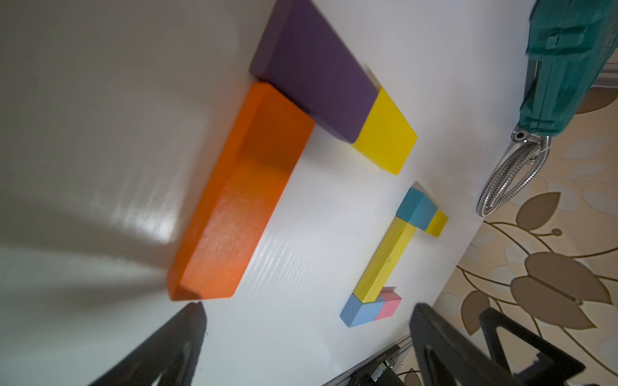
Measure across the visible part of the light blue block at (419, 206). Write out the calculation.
True size ≈ 2.9 cm
Edges: (410, 223), (425, 195)
Apparent size = √((425 − 410)² + (223 − 195)²) = 32 px
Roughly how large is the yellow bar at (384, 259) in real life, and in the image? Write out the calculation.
True size ≈ 8.8 cm
Edges: (361, 301), (406, 221)
Apparent size = √((406 − 361)² + (301 − 221)²) = 92 px
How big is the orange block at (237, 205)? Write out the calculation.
True size ≈ 8.9 cm
Edges: (195, 299), (286, 98)
Apparent size = √((286 − 195)² + (299 − 98)²) = 221 px
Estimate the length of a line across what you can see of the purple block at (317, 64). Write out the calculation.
True size ≈ 6.0 cm
Edges: (266, 26), (372, 106)
Apparent size = √((372 − 266)² + (106 − 26)²) = 133 px
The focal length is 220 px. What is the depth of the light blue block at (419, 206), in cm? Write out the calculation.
Distance = focal length × true size / apparent size = 220 × 2.9 / 32 = 19.9 cm
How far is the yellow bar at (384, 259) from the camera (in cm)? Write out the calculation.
Distance = focal length × true size / apparent size = 220 × 8.8 / 92 = 21.0 cm
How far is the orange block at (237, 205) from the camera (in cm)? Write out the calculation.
Distance = focal length × true size / apparent size = 220 × 8.9 / 221 = 8.9 cm
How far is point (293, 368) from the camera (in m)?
0.21
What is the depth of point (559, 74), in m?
0.26
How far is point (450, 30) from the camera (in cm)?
15.2
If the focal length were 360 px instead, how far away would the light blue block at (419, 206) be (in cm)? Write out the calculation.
Distance = focal length × true size / apparent size = 360 × 2.9 / 32 = 32.6 cm
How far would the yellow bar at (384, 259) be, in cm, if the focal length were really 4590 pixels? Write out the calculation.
Distance = focal length × true size / apparent size = 4590 × 8.8 / 92 = 439.0 cm
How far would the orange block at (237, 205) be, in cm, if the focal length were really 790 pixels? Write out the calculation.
Distance = focal length × true size / apparent size = 790 × 8.9 / 221 = 31.8 cm
